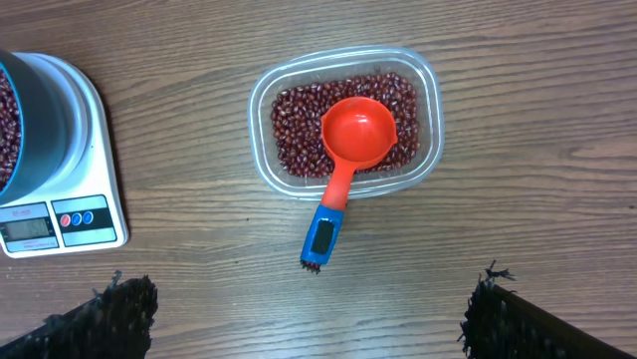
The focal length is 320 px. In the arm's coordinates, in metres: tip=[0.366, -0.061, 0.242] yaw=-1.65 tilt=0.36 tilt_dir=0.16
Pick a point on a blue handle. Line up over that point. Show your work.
Blue handle: pixel (328, 217)
Spot straight below the gripper: (335, 205)
Gap right in the picture ~ -0.005 m
Gap up in the picture ~ -0.009 m
Picture right, in the arm's axes = (cos(yaw), sin(yaw)) = (cos(-1.65), sin(-1.65)) = (-0.079, -0.997)
Picture up, in the arm's axes = (-sin(yaw), cos(yaw)) = (0.997, -0.079)
Move = gap right * picture right + gap up * picture up = -0.005 * (-0.079, -0.997) + (-0.009) * (0.997, -0.079) = (-0.009, 0.006) m
New position = tip + move = (0.366, -0.061) + (-0.009, 0.006) = (0.357, -0.055) m
Length of the move = sqrt((-0.009)**2 + 0.006**2) = 0.011 m
Lined up already (within 0.02 m)? 0.011 < 0.02, so yes
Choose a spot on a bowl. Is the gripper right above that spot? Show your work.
Bowl: pixel (339, 64)
Spot straight below the gripper: (335, 205)
Gap right in the picture ~ 0.002 m
Gap up in the picture ~ 0.115 m
Picture right, in the arm's axes = (cos(yaw), sin(yaw)) = (cos(-1.65), sin(-1.65)) = (-0.079, -0.997)
Picture up, in the arm's axes = (-sin(yaw), cos(yaw)) = (0.997, -0.079)
Move = gap right * picture right + gap up * picture up = 0.002 * (-0.079, -0.997) + 0.115 * (0.997, -0.079) = (0.114, -0.011) m
New position = tip + move = (0.366, -0.061) + (0.114, -0.011) = (0.480, -0.072) m
Length of the move = sqrt(0.114**2 + (-0.011)**2) = 0.115 m
Lined up (within 0.02 m)? 0.115 >= 0.02, so no
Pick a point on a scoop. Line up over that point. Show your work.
Scoop: pixel (356, 121)
Spot straight below the gripper: (335, 205)
Gap right in the picture ~ 0.017 m
Gap up in the picture ~ 0.071 m
Picture right, in the arm's axes = (cos(yaw), sin(yaw)) = (cos(-1.65), sin(-1.65)) = (-0.079, -0.997)
Picture up, in the arm's axes = (-sin(yaw), cos(yaw)) = (0.997, -0.079)
Move = gap right * picture right + gap up * picture up = 0.017 * (-0.079, -0.997) + 0.071 * (0.997, -0.079) = (0.069, -0.023) m
New position = tip + move = (0.366, -0.061) + (0.069, -0.023) = (0.435, -0.084) m
Length of the move = sqrt(0.069**2 + (-0.023)**2) = 0.073 m
Lined up already (within 0.02 m)? 0.073 >= 0.02, so no
